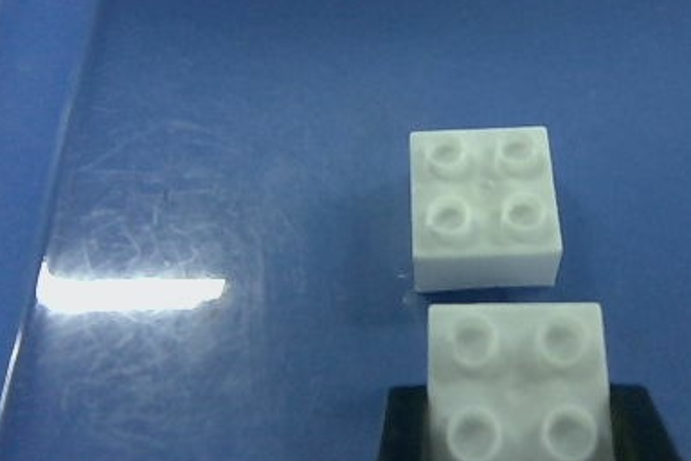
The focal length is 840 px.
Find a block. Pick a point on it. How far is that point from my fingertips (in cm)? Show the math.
Where the fingertips would meet: at (516, 438), depth ~ 16.0 cm
Block: at (517, 371), depth ~ 14.8 cm
Ahead = object depth - fingertip depth = 14.8 - 16.0 = -1.2 cm
Right of the fingertips ~ -0.1 cm
Down from the fingertips ~ -1.6 cm
Straight-line distance = sqrt(ahead**2 + right**2 + down**2) = sqrt((-1.2)**2 + (-0.1)**2 + (-1.6)**2) = 2.0 cm
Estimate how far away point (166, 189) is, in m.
0.208
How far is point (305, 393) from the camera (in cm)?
18.1
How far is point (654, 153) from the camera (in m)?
0.214
